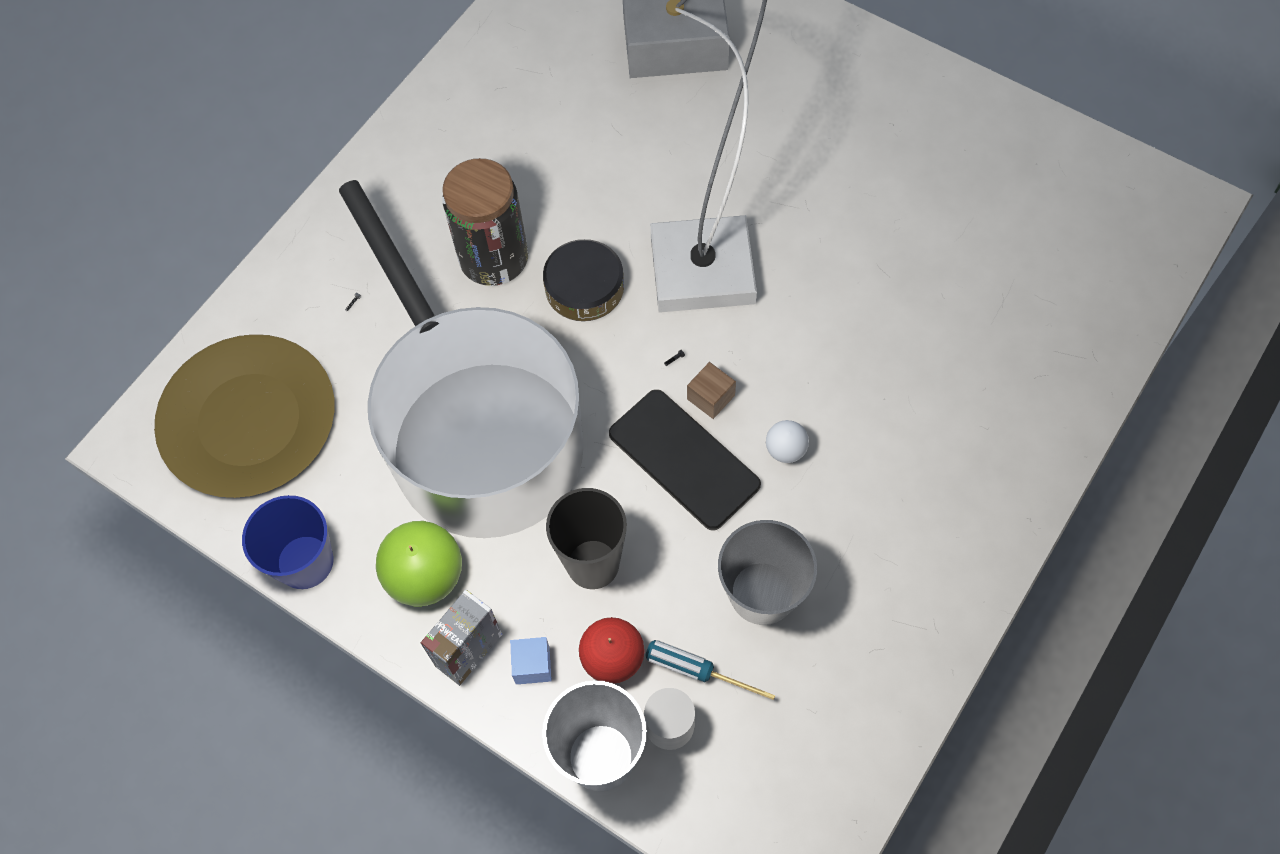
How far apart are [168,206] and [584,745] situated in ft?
5.43

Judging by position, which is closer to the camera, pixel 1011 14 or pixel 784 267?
pixel 784 267

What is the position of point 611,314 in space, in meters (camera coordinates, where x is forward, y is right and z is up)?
(1.454, -0.030, 0.120)

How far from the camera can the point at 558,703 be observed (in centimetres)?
117.6

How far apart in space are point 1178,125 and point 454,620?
1.90m

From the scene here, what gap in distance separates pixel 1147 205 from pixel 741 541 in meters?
0.61

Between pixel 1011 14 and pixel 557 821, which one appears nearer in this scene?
pixel 557 821

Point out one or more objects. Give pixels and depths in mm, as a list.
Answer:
- cup (766, 570): 1327 mm

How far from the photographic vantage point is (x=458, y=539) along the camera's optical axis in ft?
4.44

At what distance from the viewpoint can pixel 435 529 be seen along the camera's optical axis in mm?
1290

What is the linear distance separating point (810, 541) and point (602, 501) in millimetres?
221

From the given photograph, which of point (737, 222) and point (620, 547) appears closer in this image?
point (620, 547)

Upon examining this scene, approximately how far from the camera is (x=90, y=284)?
8.047 ft

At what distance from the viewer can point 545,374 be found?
1.41 metres

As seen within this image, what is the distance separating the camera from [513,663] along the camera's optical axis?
1.26m

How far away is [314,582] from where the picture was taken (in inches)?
52.03

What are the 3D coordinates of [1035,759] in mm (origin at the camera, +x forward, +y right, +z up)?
(749, 217, -182)

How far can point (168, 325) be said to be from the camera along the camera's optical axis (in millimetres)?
2414
